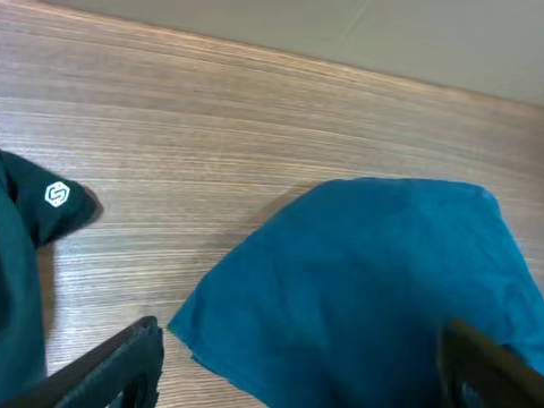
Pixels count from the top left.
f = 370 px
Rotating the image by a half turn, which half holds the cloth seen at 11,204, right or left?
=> right
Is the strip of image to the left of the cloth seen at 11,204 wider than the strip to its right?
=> no
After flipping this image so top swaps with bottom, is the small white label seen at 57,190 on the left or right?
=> left
